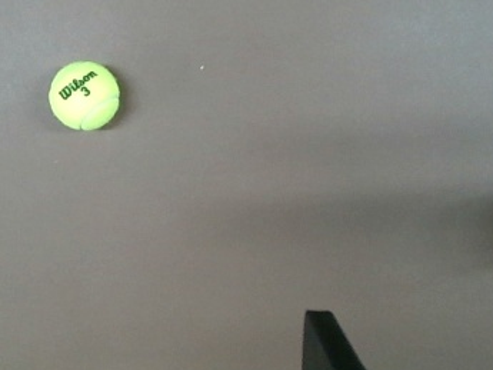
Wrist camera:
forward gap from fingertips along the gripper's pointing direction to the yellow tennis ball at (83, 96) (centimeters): 37
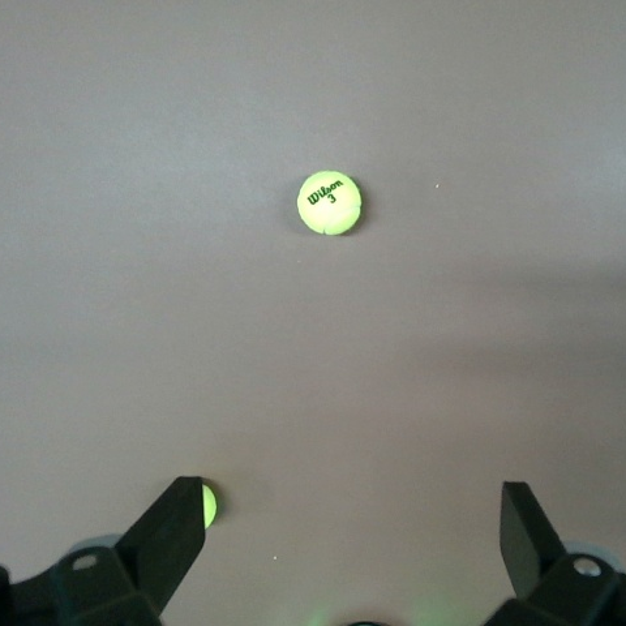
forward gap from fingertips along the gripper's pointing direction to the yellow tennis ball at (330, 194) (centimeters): 38
